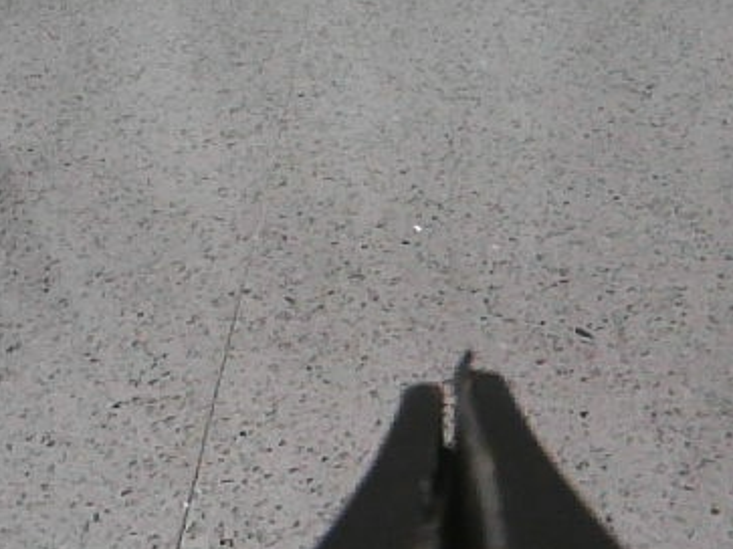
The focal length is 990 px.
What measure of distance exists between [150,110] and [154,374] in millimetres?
158

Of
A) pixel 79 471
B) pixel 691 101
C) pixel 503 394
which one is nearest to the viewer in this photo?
pixel 503 394

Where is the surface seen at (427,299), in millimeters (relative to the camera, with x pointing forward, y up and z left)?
(358, -9, -22)

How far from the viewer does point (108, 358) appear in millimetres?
354

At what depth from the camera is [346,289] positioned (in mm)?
365

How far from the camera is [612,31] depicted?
471 mm

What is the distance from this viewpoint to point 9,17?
0.531 metres

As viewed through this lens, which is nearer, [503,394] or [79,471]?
[503,394]

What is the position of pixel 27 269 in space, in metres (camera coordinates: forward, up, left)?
(0.390, 0.003, 0.128)

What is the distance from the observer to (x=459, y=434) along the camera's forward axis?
99 millimetres

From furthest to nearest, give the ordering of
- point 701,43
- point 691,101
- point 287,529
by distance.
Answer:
point 701,43 > point 691,101 > point 287,529

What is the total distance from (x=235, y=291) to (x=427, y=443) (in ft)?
0.911

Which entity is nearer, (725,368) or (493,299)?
(725,368)

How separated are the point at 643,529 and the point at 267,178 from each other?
208 millimetres

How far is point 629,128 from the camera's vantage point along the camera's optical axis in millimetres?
416

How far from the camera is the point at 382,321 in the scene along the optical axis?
1.157 feet

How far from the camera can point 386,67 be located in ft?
1.533

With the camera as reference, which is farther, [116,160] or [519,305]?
[116,160]

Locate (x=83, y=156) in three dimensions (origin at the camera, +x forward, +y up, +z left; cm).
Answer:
(43.8, 5.1, 12.2)

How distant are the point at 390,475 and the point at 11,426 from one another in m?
0.274

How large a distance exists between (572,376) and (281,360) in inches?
3.86

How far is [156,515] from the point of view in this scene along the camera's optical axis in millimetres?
309

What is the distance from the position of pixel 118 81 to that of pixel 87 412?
19.7cm
